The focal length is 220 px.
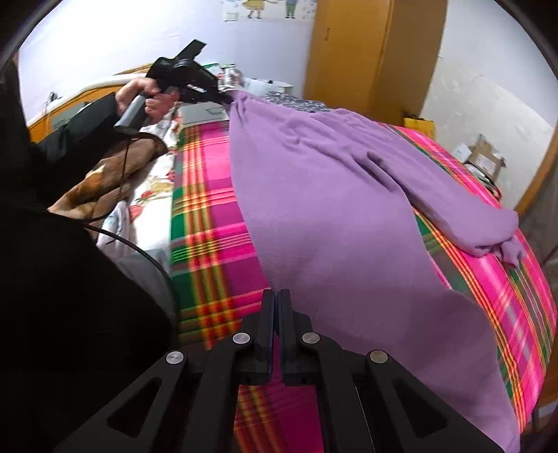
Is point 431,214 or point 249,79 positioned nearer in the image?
point 431,214

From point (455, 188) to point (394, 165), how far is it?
0.155 m

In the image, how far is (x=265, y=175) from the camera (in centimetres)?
25.3

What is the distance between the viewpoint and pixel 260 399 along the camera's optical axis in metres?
0.116

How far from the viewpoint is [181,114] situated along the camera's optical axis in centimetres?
102.2

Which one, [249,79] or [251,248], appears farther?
[249,79]

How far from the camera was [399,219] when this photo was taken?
0.223 meters

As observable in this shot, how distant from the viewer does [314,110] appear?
25.66 inches

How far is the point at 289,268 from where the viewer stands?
0.578 ft

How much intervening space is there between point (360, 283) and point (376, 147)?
30.3 cm

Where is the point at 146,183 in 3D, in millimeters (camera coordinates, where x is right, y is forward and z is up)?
(-517, 711, 221)

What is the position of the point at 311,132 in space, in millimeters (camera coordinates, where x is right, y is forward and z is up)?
(59, 343, 189)

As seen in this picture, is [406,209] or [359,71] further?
[359,71]

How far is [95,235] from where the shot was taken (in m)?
0.422

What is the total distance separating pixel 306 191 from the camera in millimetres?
239

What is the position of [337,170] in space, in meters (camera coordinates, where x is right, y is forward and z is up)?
(0.080, 0.273, 0.092)

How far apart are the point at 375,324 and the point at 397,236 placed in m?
0.101

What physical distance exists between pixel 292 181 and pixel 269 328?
19.6 cm

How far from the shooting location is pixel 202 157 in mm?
295

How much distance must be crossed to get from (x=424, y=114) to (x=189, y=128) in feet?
5.361

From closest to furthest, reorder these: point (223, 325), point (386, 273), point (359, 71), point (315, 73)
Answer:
point (223, 325)
point (386, 273)
point (359, 71)
point (315, 73)

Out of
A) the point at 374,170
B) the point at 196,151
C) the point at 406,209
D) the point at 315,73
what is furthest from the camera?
the point at 315,73

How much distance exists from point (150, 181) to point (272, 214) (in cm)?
73.8
